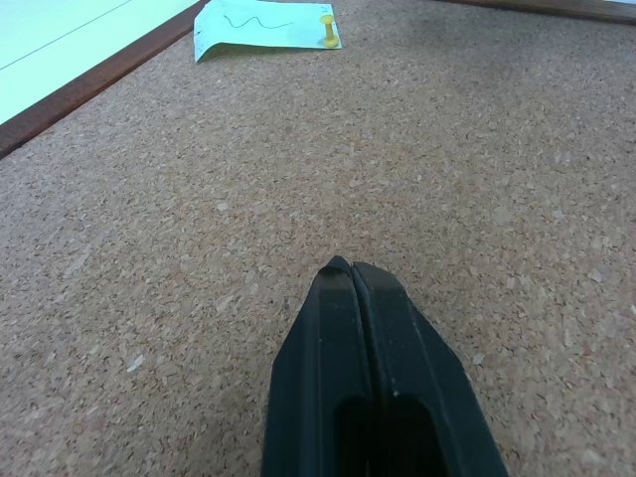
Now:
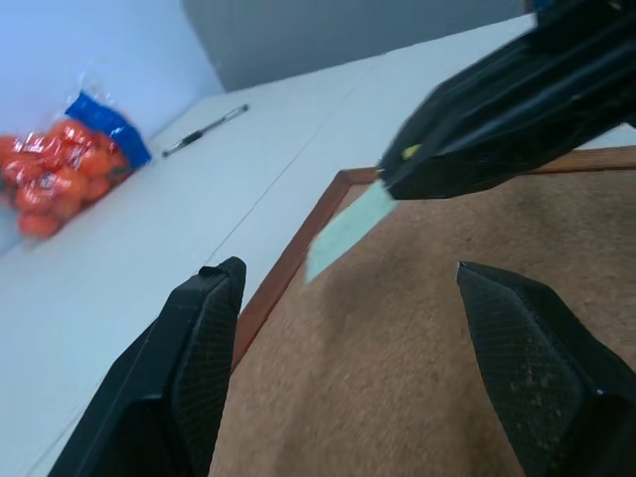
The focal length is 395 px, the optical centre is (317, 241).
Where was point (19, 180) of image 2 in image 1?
out of view
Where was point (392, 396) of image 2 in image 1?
[240, 139]
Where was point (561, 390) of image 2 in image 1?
on the gripper
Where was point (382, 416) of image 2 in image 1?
[224, 153]
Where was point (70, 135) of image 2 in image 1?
out of view
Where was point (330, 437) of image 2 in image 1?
[166, 164]
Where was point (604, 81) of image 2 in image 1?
moved
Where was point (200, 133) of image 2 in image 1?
out of view
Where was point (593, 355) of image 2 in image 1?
on the gripper
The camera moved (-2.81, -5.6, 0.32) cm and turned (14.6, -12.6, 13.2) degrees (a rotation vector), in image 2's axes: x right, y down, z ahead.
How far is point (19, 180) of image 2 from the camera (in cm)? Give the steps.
In image 1: out of view, so can't triangulate
Estimated depth ≈ 47.3 cm
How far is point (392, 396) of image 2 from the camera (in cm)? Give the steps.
In image 1: (240, 139)
Lens distortion: small
Corrected for the turn = (240, 139) rotated by (-14.6, 12.6, -13.2) degrees = (320, 252)
Parallax in y = 252 − 396 = -144 px
Pixels from centre = 252 − 241 = 11 px
Depth = (focal length × move down − pixels from centre × move ahead) ÷ parallax = (395 × (-5.6) − 11 × 0.32) ÷ (-144) = (-2212 − 3.52) ÷ (-144) = -2215.52 ÷ (-144) = 15.4 cm
